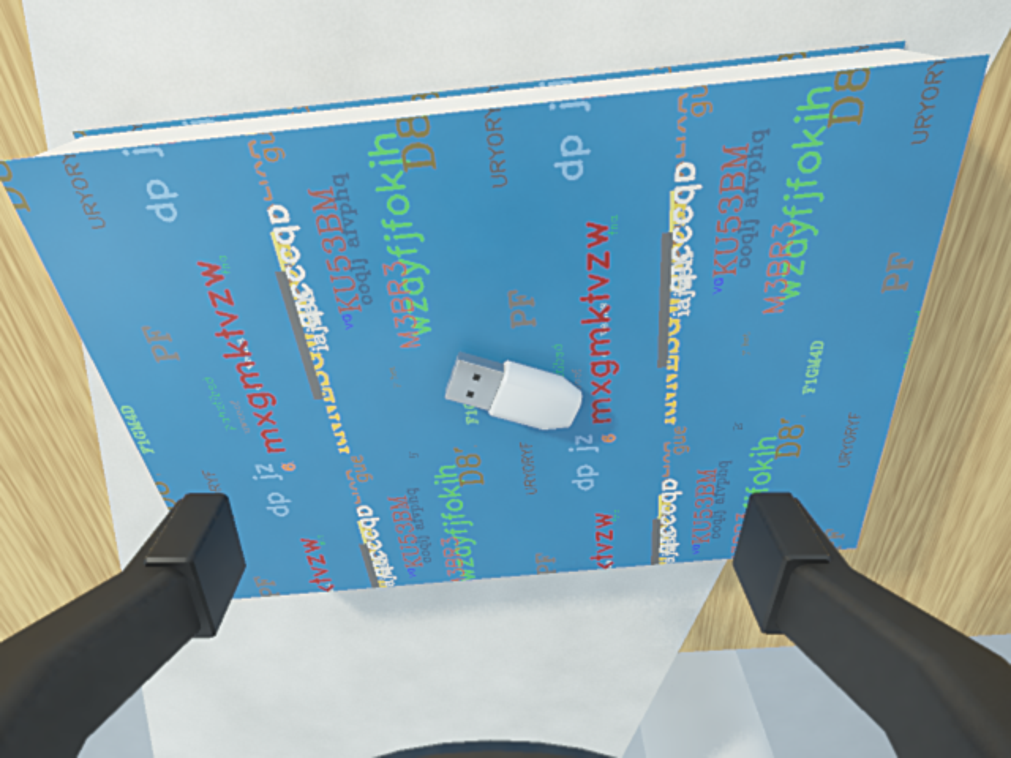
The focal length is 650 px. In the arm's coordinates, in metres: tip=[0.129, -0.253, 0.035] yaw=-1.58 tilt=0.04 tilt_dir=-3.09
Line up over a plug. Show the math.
Plug: pixel (514, 392)
Where the gripper would land: (491, 394)
Offset right in the image: about 0.005 m
Offset up in the image: about 0.002 m
Image right, in the arm's axes = (cos(yaw), sin(yaw)) = (cos(-1.58), sin(-1.58)) = (-0.009, -1.000)
Image up, in the arm's axes = (-sin(yaw), cos(yaw)) = (1.000, -0.009)
Move = offset right * image right + offset up * image up = 0.005 * (-0.009, -1.000) + 0.002 * (1.000, -0.009) = (0.002, -0.005) m
New position = tip + move = (0.129, -0.253) + (0.002, -0.005) = (0.131, -0.258) m
Length of the move = sqrt(0.002^2 + (-0.005)^2) = 0.005 m
Lined up before the move (within 0.02 m)? 0.005 < 0.02, so yes
